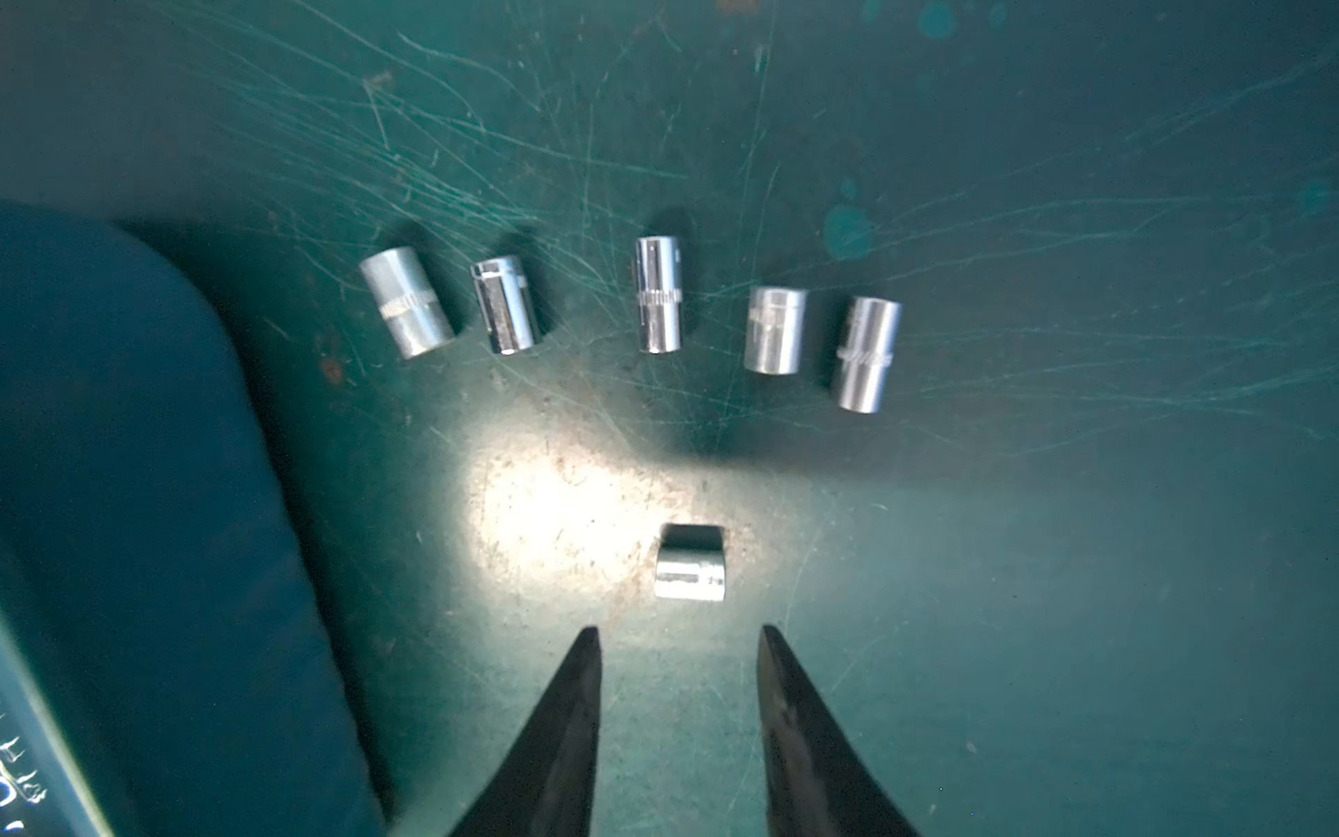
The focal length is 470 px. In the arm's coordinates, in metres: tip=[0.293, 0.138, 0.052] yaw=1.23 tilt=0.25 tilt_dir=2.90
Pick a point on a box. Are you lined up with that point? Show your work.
Box: at (145, 471)
Spot straight below the gripper: (672, 581)
Offset right in the image ≈ -0.104 m
Offset up in the image ≈ 0.038 m
Image right, in the arm's axes = (cos(yaw), sin(yaw)) = (cos(1.23), sin(1.23)) = (0.334, 0.942)
Image up, in the arm's axes = (-sin(yaw), cos(yaw)) = (-0.942, 0.334)
Move = offset right × image right + offset up × image up = -0.104 × (0.334, 0.942) + 0.038 × (-0.942, 0.334) = (-0.071, -0.085) m
New position = tip + move = (0.293, 0.138) + (-0.071, -0.085) = (0.222, 0.053) m
Distance to move = √((-0.071)² + (-0.085)²) = 0.111 m
Lined up (within 0.02 m)? 0.111 ≥ 0.02, so no
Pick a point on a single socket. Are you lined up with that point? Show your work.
Single socket: at (689, 563)
Spot straight below the gripper: (672, 581)
Offset right in the image ≈ 0.005 m
Offset up in the image ≈ 0.004 m
Image right, in the arm's axes = (cos(yaw), sin(yaw)) = (cos(1.23), sin(1.23)) = (0.334, 0.942)
Image up, in the arm's axes = (-sin(yaw), cos(yaw)) = (-0.942, 0.334)
Move = offset right × image right + offset up × image up = 0.005 × (0.334, 0.942) + 0.004 × (-0.942, 0.334) = (-0.002, 0.006) m
New position = tip + move = (0.293, 0.138) + (-0.002, 0.006) = (0.291, 0.144) m
Distance to move = √((-0.002)² + 0.006²) = 0.006 m
Lined up (within 0.02 m)? 0.006 < 0.02, so yes
